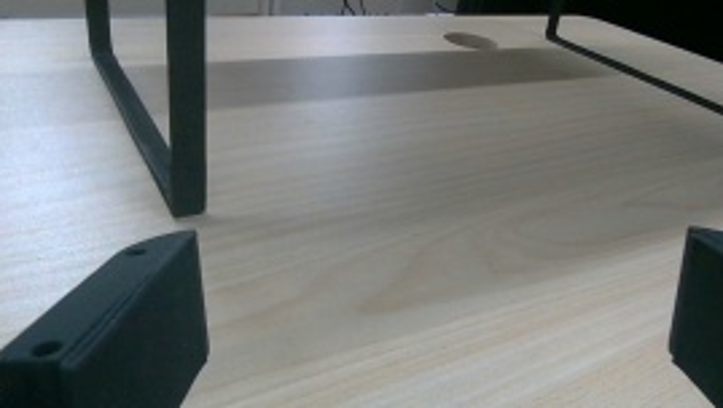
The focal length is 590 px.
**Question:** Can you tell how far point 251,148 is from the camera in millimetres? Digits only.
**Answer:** 346

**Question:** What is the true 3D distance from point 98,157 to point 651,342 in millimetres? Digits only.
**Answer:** 282

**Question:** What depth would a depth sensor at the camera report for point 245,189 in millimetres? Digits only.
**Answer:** 304

